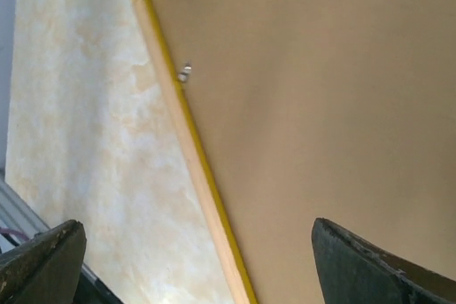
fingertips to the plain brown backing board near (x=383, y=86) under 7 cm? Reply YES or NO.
NO

